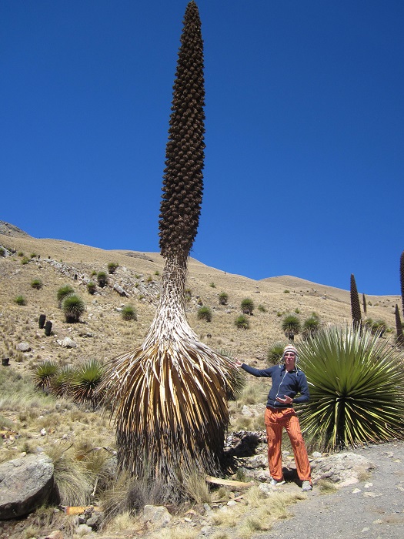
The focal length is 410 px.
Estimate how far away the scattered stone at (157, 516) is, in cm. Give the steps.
Opposite edges: (142, 516), (171, 516)
Actual size ≈ 38.0 cm
Size in the image = 171 - 142 = 29 px
Depth = focal length * actual size / size in the image = 410 * 38.0 / 29 = 537.2 cm
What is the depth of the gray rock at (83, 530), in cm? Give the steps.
Opposite edges: (75, 529), (91, 529)
Actual size ≈ 19.9 cm
Size in the image = 91 - 75 = 16 px
Depth = focal length * actual size / size in the image = 410 * 19.9 / 16 = 509.9 cm
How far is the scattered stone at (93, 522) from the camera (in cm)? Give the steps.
Opposite edges: (94, 513), (94, 530)
Actual size ≈ 23.6 cm
Size in the image = 530 - 513 = 17 px
Depth = focal length * actual size / size in the image = 410 * 23.6 / 17 = 569.2 cm
